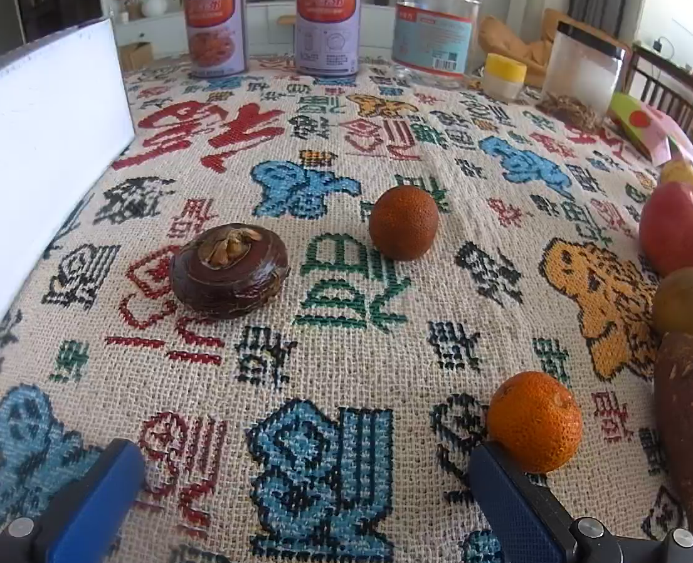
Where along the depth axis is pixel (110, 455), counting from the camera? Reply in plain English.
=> Looks like 8.2 centimetres.
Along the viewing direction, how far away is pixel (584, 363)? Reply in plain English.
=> Pixel (584, 363) sits about 14.0 centimetres away.
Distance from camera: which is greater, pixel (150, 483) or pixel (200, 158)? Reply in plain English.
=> The more distant is pixel (200, 158).
